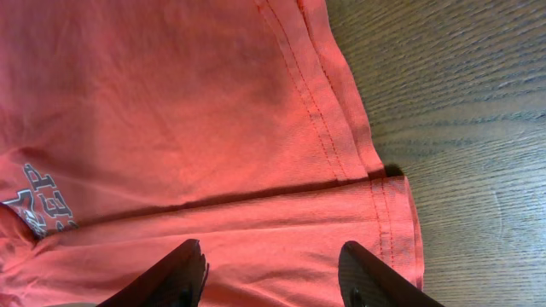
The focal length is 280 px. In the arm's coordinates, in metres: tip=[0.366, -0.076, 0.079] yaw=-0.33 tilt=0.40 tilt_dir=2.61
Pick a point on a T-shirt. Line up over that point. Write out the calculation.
T-shirt: pixel (184, 127)
Spot straight below the gripper: (326, 164)
Offset right in the image ≈ -0.107 m
Offset up in the image ≈ 0.012 m
Image right, in the arm's axes = (cos(yaw), sin(yaw)) = (cos(-0.33), sin(-0.33)) = (0.946, -0.324)
Image up, in the arm's axes = (-sin(yaw), cos(yaw)) = (0.324, 0.946)
Move = offset right · image right + offset up · image up = -0.107 · (0.946, -0.324) + 0.012 · (0.324, 0.946) = (-0.097, 0.046) m
Goal = tip + move = (0.366, -0.076) + (-0.097, 0.046) = (0.269, -0.030) m
Length of the move = √((-0.097)² + 0.046²) = 0.107 m
Already lined up (within 0.02 m)? 0.107 ≥ 0.02, so no
